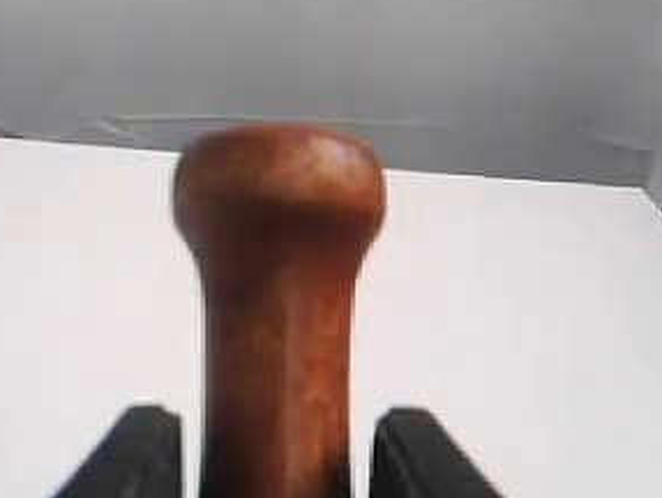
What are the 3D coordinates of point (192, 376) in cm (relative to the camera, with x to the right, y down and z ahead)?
(-5.0, 4.6, 40.6)

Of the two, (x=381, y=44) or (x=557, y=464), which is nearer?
(x=557, y=464)

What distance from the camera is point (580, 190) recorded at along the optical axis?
2.050ft

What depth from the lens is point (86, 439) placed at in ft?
1.198

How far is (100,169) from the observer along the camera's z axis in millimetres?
542

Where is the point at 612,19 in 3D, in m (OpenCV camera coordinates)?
(0.160, -0.131, 0.660)

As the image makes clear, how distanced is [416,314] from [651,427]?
101mm

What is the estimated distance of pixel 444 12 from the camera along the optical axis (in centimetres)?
65.2

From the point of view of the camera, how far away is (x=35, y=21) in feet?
2.036

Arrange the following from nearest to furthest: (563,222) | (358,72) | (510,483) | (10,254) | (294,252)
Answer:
(294,252) < (510,483) < (10,254) < (563,222) < (358,72)

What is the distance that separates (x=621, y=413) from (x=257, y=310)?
1.132 feet

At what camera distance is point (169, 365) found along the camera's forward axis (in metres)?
0.410

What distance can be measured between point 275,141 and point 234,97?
0.558m

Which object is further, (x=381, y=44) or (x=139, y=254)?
(x=381, y=44)

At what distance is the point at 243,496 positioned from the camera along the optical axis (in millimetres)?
114

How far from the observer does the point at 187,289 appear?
1.506 ft

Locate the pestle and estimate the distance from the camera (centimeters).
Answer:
[280,210], 11.5 centimeters
